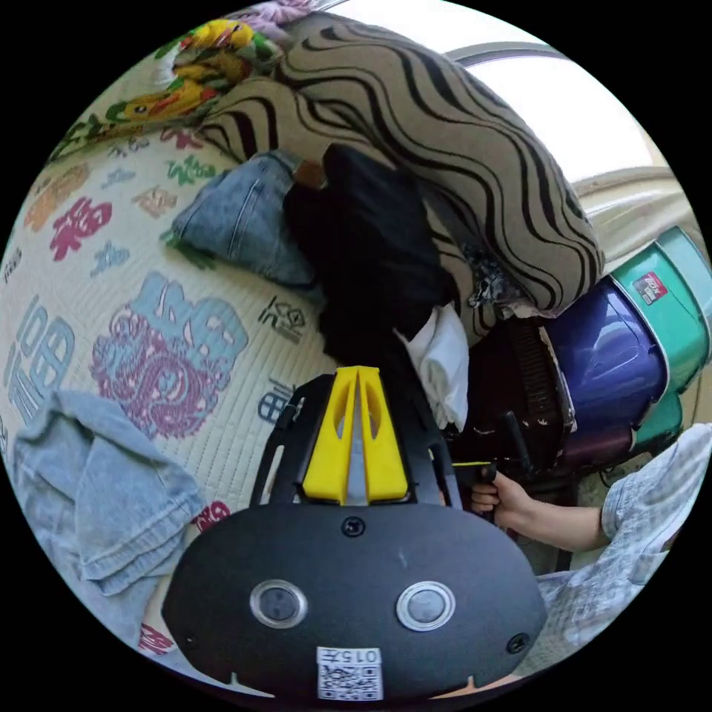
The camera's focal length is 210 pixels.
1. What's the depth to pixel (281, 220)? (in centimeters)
29.7
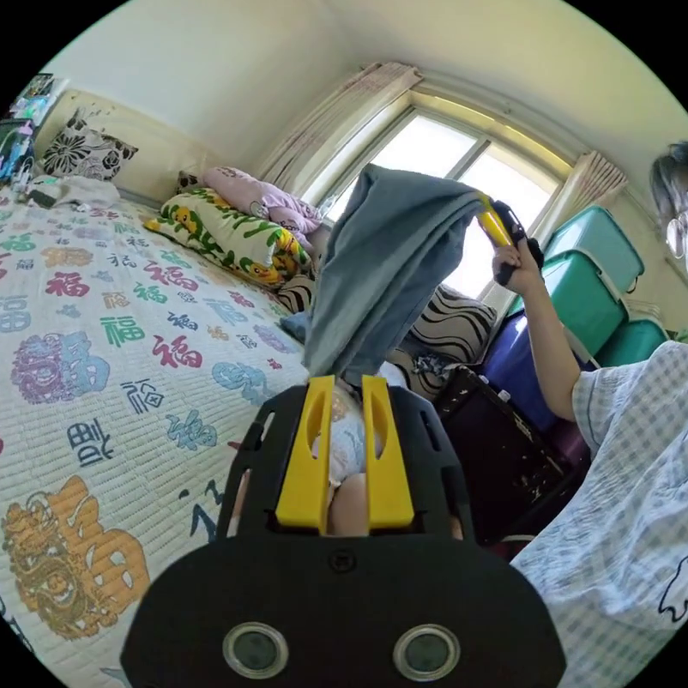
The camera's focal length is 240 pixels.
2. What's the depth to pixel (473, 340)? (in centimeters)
116.4
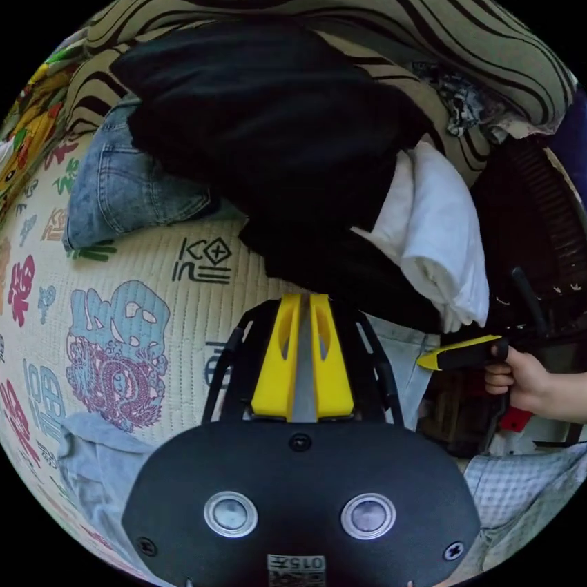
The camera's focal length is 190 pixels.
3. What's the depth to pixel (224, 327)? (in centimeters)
24.5
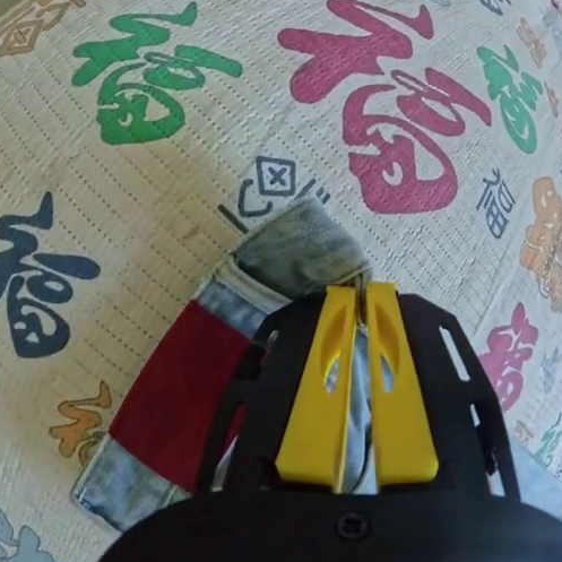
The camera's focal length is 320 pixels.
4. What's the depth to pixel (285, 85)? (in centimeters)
23.9
